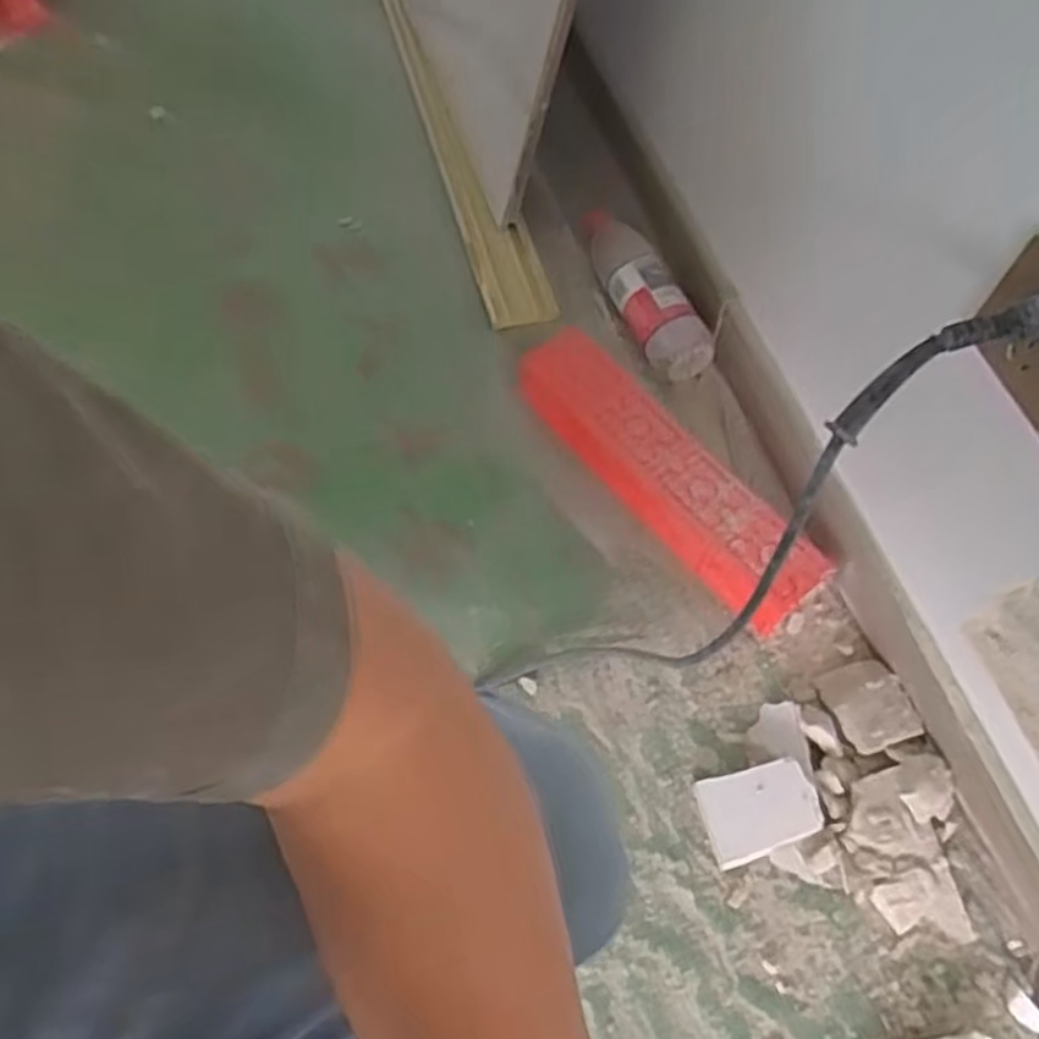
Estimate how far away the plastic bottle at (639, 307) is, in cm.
92.8
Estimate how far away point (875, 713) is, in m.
0.745
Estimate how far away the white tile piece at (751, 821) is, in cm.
71.5
